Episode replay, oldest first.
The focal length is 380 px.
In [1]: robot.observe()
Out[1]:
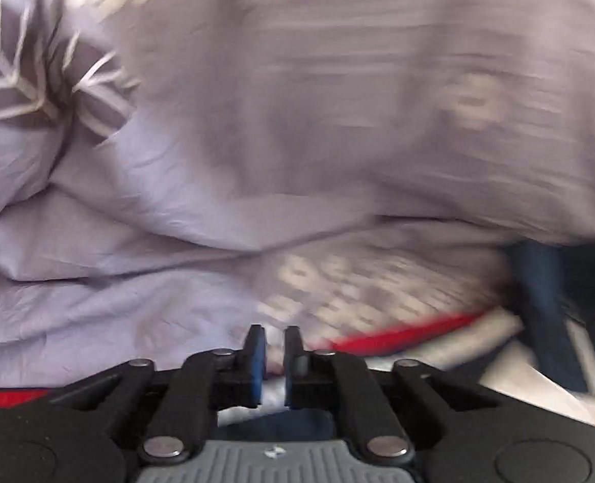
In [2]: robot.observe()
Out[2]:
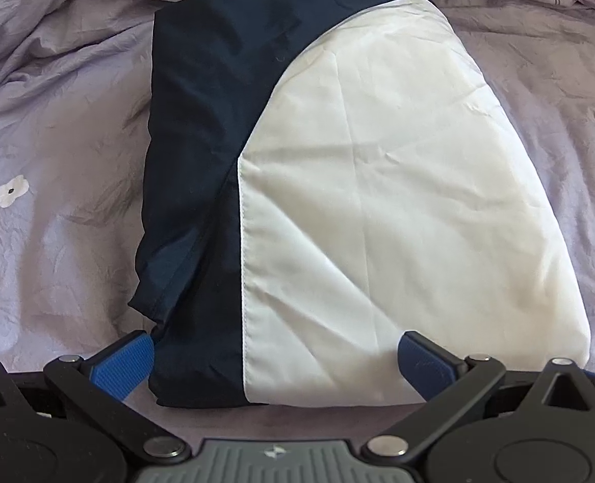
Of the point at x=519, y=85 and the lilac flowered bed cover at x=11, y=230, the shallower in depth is the lilac flowered bed cover at x=11, y=230.
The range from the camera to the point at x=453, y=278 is 15 centimeters.
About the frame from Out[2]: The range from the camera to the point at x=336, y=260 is 15 centimeters.
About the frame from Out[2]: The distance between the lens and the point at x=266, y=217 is 16 centimeters.
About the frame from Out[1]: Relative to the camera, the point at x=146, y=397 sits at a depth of 8 centimeters.
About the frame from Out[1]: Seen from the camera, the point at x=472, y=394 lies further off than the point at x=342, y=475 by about 2 centimeters.
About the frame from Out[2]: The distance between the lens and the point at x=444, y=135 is 17 centimeters.
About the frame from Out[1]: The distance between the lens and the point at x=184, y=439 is 6 centimeters.
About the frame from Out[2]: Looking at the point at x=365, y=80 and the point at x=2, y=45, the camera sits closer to the point at x=365, y=80.
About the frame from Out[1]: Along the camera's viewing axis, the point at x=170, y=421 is 7 centimeters out.
